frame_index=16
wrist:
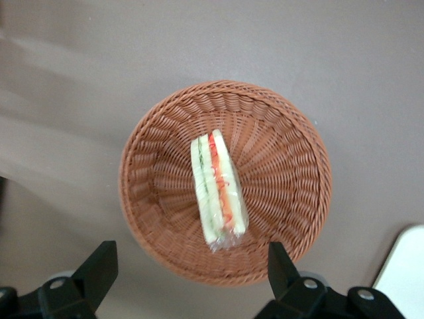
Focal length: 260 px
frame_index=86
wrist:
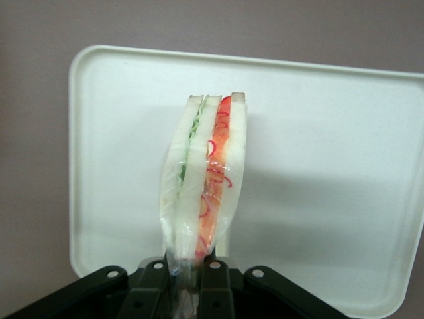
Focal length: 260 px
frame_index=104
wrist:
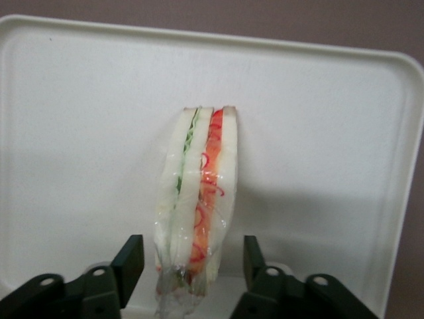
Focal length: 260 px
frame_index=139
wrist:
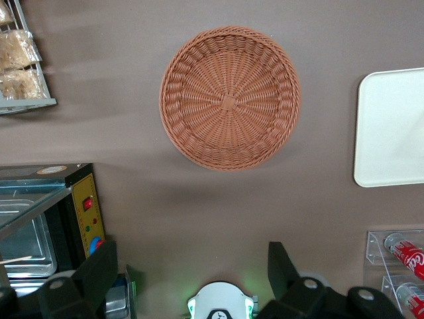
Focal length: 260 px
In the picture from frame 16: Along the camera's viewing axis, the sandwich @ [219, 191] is 309 millimetres out.
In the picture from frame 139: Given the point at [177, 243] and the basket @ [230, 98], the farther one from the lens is the point at [177, 243].
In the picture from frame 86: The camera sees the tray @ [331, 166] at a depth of 272 millimetres.
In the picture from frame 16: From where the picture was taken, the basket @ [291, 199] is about 391 millimetres away.
